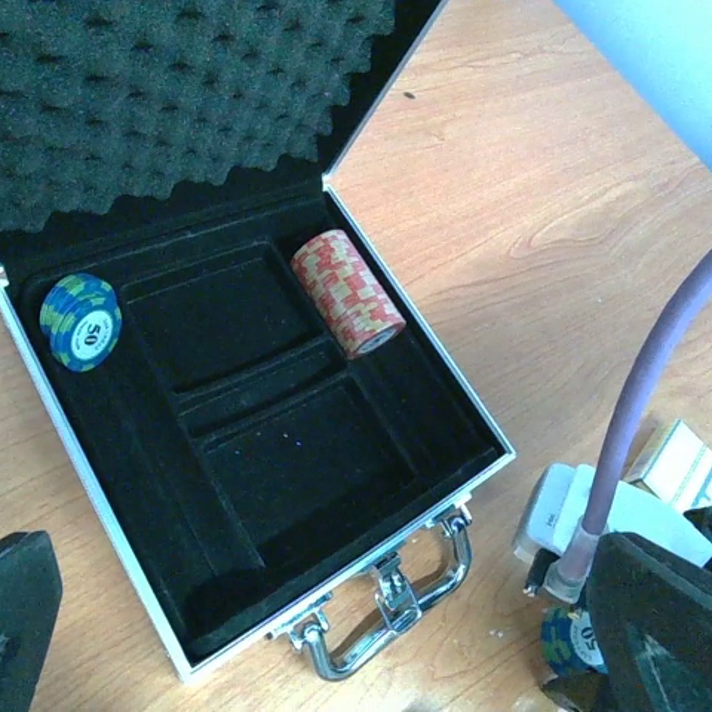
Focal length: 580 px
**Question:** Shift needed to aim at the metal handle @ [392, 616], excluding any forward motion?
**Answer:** 3.4 centimeters right and 16.3 centimeters down.

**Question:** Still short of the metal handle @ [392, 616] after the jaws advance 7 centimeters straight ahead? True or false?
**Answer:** true

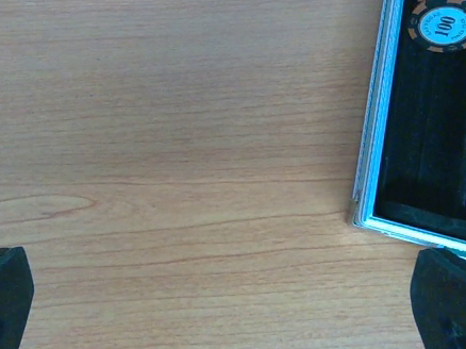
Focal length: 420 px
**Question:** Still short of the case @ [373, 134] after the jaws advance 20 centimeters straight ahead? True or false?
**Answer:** false

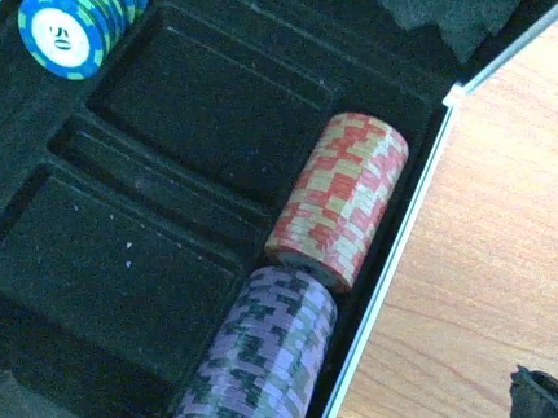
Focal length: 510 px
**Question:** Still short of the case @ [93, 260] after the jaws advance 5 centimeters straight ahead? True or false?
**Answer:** true

